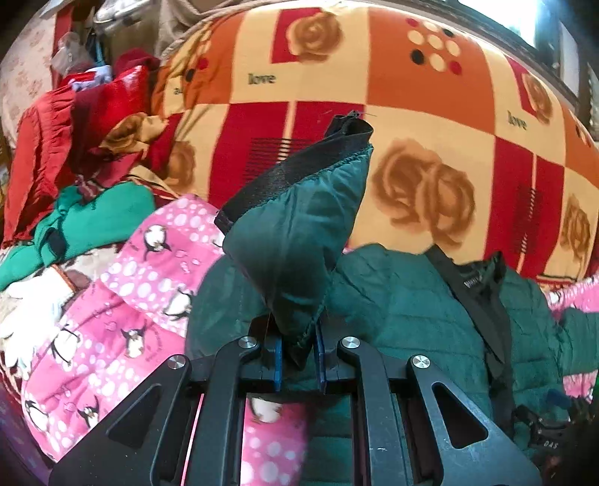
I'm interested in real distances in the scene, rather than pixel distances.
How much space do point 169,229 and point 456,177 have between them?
1.559 ft

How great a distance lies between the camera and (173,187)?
0.402m

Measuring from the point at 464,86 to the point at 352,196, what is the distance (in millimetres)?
429

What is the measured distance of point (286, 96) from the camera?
0.358m

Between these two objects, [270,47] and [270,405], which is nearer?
[270,405]

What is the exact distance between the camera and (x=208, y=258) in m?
0.332

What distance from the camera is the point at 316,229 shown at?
0.259 ft

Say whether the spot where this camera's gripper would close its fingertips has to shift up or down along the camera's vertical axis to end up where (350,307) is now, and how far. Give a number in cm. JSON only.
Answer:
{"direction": "down", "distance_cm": 3.2}

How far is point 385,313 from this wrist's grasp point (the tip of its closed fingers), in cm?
15.9

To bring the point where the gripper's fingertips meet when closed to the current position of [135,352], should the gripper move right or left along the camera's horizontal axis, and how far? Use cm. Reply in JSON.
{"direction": "left", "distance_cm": 20.5}

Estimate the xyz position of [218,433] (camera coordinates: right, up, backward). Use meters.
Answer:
(-0.019, -0.046, -0.041)

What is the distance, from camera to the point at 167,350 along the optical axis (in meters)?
0.226

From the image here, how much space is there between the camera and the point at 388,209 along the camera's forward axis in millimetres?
350

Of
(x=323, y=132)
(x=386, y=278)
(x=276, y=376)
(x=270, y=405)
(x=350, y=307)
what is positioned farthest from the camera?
(x=323, y=132)

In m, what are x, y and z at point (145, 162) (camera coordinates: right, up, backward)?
(-0.305, 0.167, -0.372)

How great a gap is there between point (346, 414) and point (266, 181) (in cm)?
19.9

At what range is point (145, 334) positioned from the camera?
0.238 meters

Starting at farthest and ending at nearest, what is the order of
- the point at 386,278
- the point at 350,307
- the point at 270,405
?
the point at 386,278
the point at 350,307
the point at 270,405

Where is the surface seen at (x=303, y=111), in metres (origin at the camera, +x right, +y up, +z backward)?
(0.012, 0.237, -0.360)

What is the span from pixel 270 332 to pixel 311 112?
0.382 meters

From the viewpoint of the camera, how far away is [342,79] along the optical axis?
32.0cm

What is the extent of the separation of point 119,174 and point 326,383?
1.481ft

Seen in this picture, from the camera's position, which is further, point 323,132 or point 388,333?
point 323,132

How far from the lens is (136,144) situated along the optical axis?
14.09 inches

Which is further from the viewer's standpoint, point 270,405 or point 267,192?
point 270,405

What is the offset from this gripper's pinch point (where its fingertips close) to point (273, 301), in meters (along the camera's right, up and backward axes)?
(-0.008, 0.014, 0.047)
